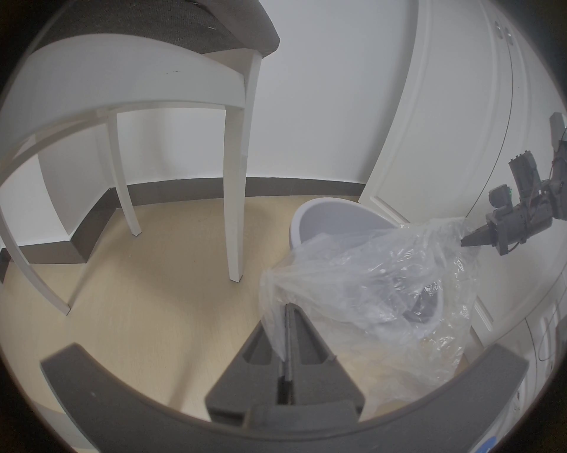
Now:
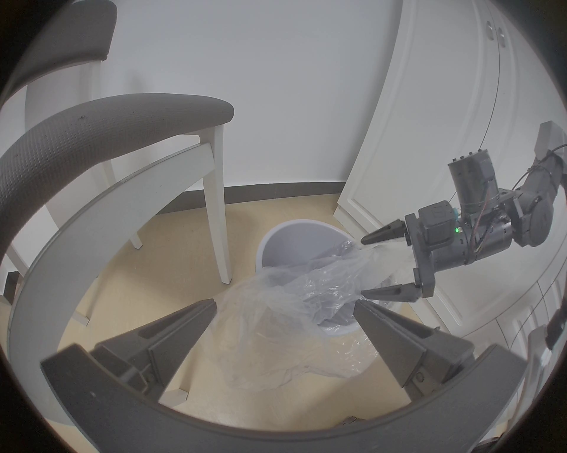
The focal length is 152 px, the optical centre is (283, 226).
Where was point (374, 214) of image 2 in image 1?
[399, 212]
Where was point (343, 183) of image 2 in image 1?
[362, 185]
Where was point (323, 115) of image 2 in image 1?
[344, 110]
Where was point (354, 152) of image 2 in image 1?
[372, 153]
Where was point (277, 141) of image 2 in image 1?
[297, 132]
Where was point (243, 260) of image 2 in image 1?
[256, 256]
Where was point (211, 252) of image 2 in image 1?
[219, 244]
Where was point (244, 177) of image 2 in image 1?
[260, 169]
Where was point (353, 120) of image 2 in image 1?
[373, 118]
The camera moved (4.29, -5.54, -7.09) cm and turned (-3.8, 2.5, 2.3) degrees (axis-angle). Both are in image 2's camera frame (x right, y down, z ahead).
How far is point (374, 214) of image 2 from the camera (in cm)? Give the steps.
In image 1: (399, 212)
Lens distortion: too large to triangulate
Depth ≈ 57.0 cm
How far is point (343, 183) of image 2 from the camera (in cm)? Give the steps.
In image 1: (362, 185)
Lens distortion: too large to triangulate
Depth ≈ 98.2 cm
